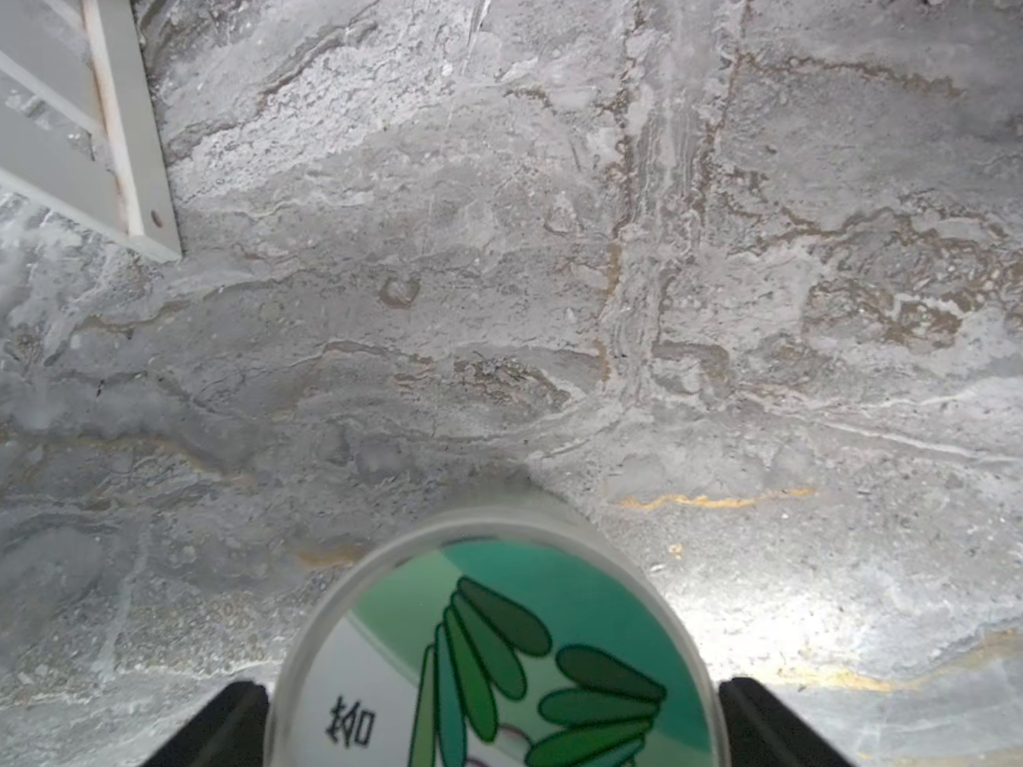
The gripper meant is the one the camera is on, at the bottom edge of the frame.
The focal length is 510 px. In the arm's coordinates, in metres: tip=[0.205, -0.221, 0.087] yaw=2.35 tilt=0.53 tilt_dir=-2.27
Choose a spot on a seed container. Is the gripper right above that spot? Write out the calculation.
Seed container: pixel (498, 730)
Spot straight below the gripper: (494, 712)
Gap right in the image ~ 0.001 m
Gap up in the image ~ 0.001 m
Image right, in the arm's axes = (cos(yaw), sin(yaw)) = (cos(2.35), sin(2.35)) = (-0.703, 0.711)
Image up, in the arm's axes = (-sin(yaw), cos(yaw)) = (-0.711, -0.703)
Move = gap right * image right + gap up * image up = 0.001 * (-0.703, 0.711) + 0.001 * (-0.711, -0.703) = (-0.001, 0.000) m
Goal = tip + move = (0.205, -0.221) + (-0.001, 0.000) = (0.204, -0.221) m
Distance to move = sqrt((-0.001)**2 + 0.000**2) = 0.001 m
Lined up (within 0.02 m)? 0.001 < 0.02, so yes
